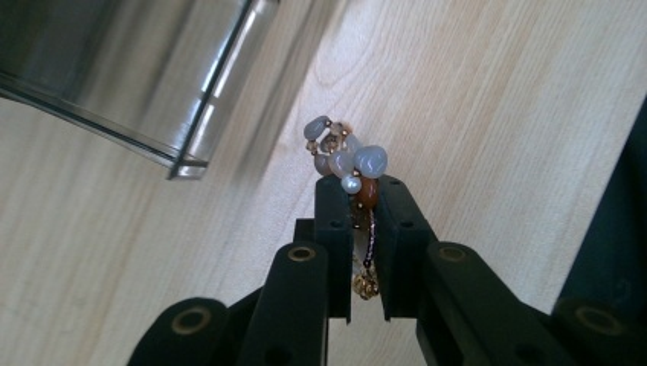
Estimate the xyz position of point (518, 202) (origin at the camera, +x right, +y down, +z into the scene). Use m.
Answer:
(0.083, 0.008, 0.140)

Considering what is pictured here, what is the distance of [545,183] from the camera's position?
139 mm

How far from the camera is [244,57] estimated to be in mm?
157

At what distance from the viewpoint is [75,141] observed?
166mm

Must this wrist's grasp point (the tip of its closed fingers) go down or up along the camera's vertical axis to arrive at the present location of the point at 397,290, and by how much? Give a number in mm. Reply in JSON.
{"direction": "down", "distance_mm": 19}

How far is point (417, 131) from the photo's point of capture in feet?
0.48

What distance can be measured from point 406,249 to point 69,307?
175 millimetres

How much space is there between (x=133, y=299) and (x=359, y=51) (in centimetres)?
15.9

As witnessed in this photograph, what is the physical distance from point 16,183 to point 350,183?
179 millimetres

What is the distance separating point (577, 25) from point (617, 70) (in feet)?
0.08

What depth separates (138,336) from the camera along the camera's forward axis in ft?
0.52

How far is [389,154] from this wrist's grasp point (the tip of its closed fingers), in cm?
4.4

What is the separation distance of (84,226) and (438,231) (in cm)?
17.0

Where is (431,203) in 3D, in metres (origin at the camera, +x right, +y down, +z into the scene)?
(0.047, 0.009, 0.145)

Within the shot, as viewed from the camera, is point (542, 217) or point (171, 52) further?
point (171, 52)

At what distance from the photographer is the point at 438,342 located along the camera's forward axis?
6.7 cm

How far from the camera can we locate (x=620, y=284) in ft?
0.44

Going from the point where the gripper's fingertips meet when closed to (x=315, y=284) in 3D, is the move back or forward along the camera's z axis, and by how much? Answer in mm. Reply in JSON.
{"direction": "back", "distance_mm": 50}

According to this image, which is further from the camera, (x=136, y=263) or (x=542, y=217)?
(x=136, y=263)

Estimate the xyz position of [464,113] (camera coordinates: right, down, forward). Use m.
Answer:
(0.061, -0.030, 0.144)

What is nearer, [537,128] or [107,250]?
[537,128]

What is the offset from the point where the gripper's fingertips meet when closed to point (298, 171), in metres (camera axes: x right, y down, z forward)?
(-0.021, -0.013, 0.039)

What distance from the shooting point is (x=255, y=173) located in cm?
15.4

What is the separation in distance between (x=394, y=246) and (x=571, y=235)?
105mm

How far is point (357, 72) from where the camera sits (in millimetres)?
150
